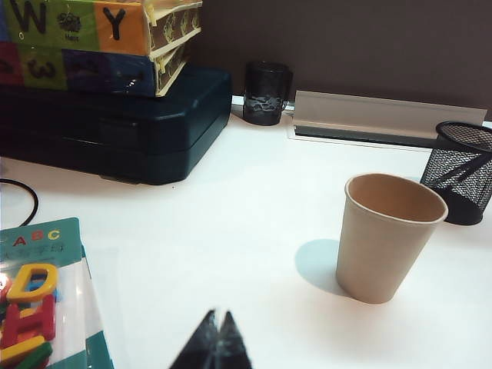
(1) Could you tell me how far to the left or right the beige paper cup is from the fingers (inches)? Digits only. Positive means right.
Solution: +4.2
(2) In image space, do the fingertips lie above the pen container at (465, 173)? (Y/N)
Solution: N.
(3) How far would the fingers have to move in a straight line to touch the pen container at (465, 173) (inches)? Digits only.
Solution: 15.3
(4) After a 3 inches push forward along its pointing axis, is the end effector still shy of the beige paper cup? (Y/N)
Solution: Y.
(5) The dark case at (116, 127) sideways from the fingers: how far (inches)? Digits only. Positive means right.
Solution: -5.8
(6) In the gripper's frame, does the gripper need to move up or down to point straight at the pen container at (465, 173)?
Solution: down
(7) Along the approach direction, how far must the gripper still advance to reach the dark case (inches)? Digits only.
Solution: 12.2
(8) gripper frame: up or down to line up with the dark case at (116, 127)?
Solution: down
